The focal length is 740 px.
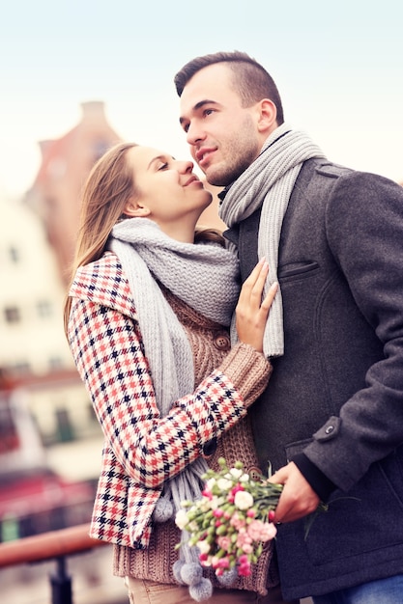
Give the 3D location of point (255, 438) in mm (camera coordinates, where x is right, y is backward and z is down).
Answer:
(150, -2047, 380)

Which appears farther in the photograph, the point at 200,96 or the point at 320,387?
the point at 200,96

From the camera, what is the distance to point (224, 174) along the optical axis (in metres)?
2.24

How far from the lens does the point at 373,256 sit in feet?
5.72

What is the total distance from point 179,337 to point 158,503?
440 mm

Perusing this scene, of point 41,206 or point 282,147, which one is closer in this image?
point 282,147

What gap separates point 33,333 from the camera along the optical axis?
1319 inches

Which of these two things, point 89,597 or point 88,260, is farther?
point 89,597

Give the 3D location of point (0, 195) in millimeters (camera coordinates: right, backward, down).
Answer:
(-9369, -34375, -4977)

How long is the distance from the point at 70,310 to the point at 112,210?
34 cm

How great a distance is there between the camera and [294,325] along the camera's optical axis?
1925 mm

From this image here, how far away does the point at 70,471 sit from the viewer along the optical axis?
107 ft

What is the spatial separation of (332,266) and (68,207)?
3237 cm

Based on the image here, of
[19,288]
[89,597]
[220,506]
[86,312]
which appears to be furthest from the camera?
[19,288]

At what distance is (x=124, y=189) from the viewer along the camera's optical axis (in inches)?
91.7

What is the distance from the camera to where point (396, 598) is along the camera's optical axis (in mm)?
1766

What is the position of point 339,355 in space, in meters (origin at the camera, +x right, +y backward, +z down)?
(0.35, -1.86, 0.14)

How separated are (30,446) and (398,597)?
105 feet

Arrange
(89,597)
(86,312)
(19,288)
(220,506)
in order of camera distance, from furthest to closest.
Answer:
1. (19,288)
2. (89,597)
3. (86,312)
4. (220,506)

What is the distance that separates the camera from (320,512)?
1.86 m

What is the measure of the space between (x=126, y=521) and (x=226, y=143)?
3.73 feet

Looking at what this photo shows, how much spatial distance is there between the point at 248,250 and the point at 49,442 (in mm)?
32060

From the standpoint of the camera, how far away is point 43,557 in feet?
9.23
